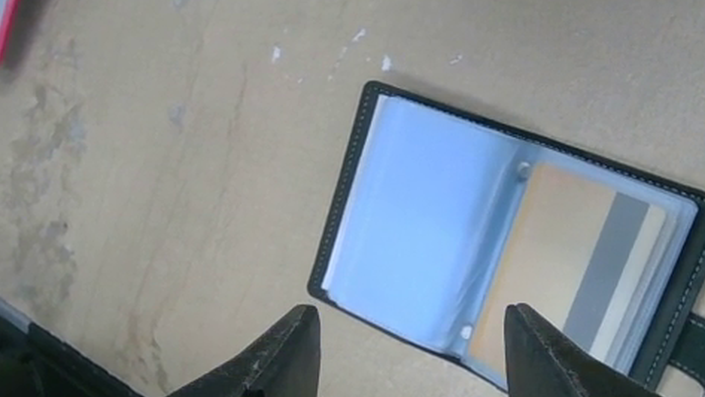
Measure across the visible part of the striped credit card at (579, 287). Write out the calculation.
Real span: about 5.6 cm
Opposite edges: (500, 259), (636, 308)
Apparent span = sqrt((636 - 500)^2 + (308 - 259)^2) = 145 px
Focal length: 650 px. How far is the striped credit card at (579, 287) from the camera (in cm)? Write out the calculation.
Depth = focal length * real span / apparent span = 650 * 5.6 / 145 = 25.1 cm
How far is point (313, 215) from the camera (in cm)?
32.7
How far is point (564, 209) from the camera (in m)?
0.245
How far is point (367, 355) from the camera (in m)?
0.315
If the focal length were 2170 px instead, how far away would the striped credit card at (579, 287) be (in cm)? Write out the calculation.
Depth = focal length * real span / apparent span = 2170 * 5.6 / 145 = 83.8 cm
